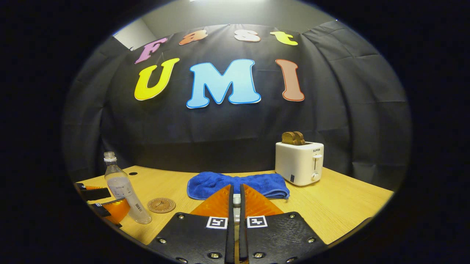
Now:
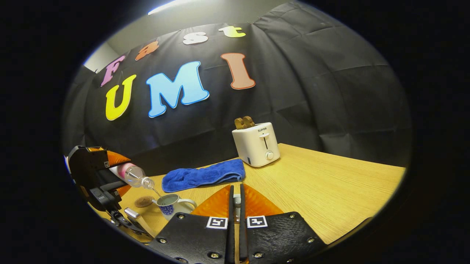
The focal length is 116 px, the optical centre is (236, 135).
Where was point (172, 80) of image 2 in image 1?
[221, 74]
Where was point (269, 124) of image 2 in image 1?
[322, 145]
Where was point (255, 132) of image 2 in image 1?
[310, 151]
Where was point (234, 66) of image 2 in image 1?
[287, 75]
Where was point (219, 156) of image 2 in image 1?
[254, 165]
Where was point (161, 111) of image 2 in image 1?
[202, 104]
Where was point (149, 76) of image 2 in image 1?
[194, 63]
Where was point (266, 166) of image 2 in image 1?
[307, 186]
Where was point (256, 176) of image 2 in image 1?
[300, 195]
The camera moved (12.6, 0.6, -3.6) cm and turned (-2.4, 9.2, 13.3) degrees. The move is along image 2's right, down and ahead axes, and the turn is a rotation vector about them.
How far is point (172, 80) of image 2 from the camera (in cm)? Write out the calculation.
Same point in image 1: (221, 74)
Lens distortion: too large to triangulate
Depth ≈ 54.3 cm
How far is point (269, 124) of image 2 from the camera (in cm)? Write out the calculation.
Same point in image 1: (322, 145)
Lens distortion: too large to triangulate
Depth ≈ 40.8 cm
